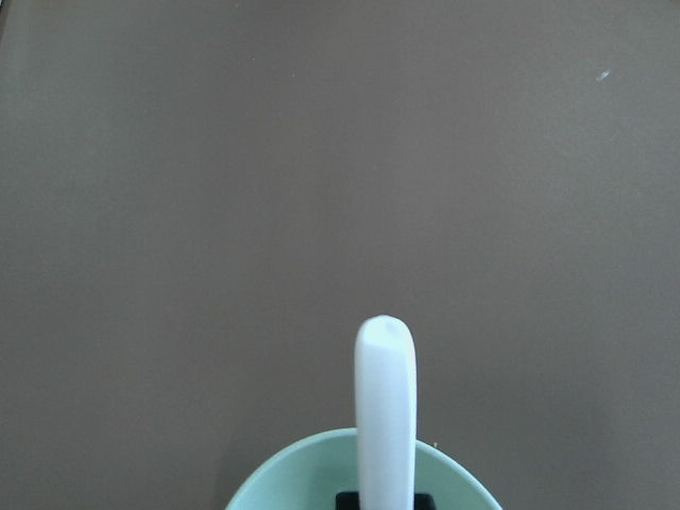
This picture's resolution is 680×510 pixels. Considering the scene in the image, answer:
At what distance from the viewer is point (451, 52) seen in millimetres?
327

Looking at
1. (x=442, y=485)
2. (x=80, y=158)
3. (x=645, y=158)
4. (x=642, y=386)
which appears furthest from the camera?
(x=80, y=158)

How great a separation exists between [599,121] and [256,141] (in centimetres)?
21.5

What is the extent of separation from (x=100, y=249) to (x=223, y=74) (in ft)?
0.50

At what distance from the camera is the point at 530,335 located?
256 millimetres

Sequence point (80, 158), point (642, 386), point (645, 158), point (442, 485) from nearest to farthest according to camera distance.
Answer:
point (442, 485), point (642, 386), point (645, 158), point (80, 158)

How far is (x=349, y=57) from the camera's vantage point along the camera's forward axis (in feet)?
1.13

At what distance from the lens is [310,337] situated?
0.925ft

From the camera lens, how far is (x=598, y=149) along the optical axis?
0.926ft

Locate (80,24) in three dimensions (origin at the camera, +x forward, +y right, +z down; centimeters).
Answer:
(41.9, -22.4, -19.6)

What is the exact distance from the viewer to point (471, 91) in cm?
31.3

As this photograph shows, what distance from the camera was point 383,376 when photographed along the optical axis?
13.6 centimetres

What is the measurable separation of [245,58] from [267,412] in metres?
0.25

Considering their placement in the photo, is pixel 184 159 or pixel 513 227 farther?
pixel 184 159

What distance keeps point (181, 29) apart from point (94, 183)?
0.14 meters

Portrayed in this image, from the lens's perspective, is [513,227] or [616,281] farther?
[513,227]

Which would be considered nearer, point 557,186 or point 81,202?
point 557,186

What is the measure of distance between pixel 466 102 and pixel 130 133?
0.24m

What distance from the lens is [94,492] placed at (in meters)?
0.28

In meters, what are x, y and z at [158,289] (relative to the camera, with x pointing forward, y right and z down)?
(0.314, -0.117, 0.023)

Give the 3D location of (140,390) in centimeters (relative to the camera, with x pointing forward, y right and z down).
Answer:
(29.4, -12.0, 8.2)

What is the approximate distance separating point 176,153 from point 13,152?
0.482 ft

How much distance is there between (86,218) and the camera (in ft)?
1.14
